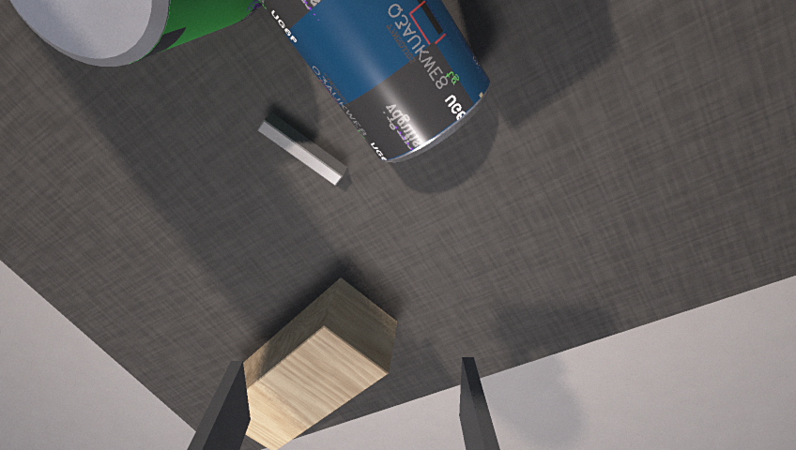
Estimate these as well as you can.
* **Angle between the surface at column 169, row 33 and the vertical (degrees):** 0 deg
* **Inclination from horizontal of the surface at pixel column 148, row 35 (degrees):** 44 deg
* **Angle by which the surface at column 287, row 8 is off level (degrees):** 31 deg
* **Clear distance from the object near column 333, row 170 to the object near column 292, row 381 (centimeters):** 8.7 centimeters
